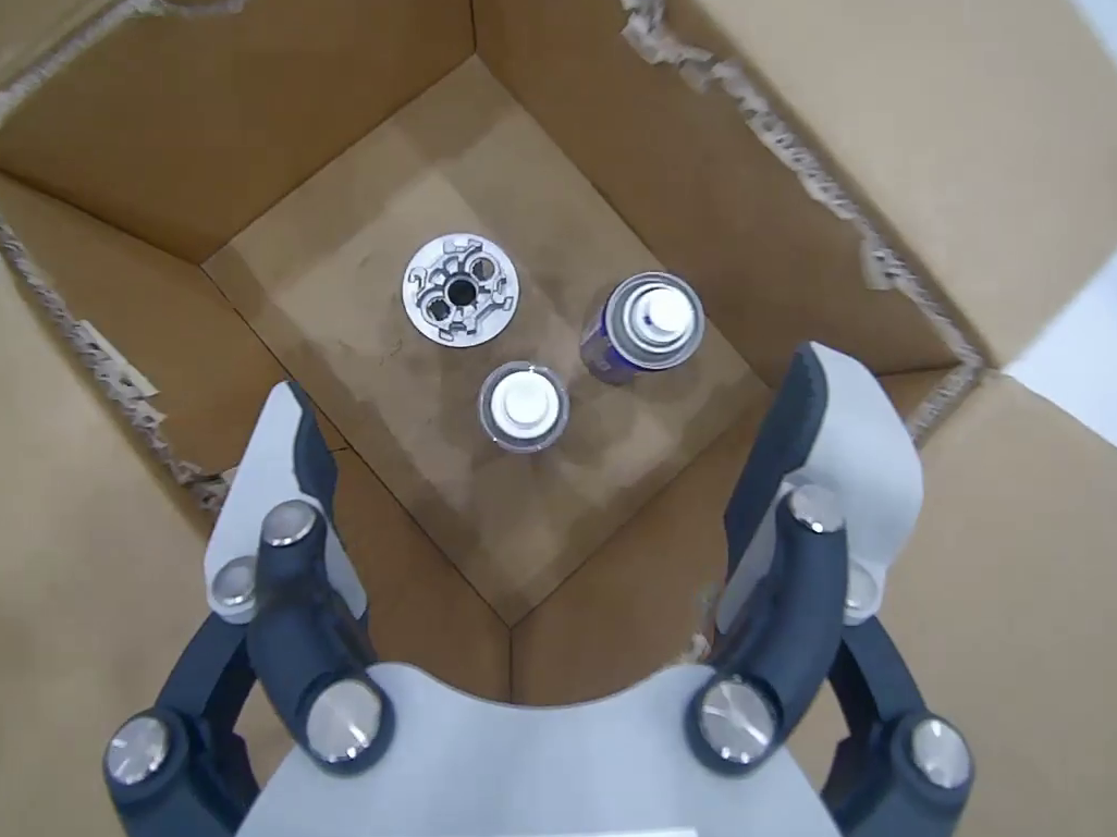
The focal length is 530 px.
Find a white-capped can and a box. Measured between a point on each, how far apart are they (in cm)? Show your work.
White-capped can: at (524, 404), depth: about 22.6 cm
Box: at (219, 37), depth: about 20.4 cm
Gap across the image: about 19.5 cm
Depth gap = 22.6 - 20.4 = 2.2 cm
Total distance = sqrt(gap across the image^2 + depth gap^2) = sqrt(19.5^2 + 2.2^2) = 19.6 cm
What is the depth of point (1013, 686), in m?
0.145
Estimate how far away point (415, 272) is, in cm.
25.9
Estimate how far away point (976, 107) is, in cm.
17.1
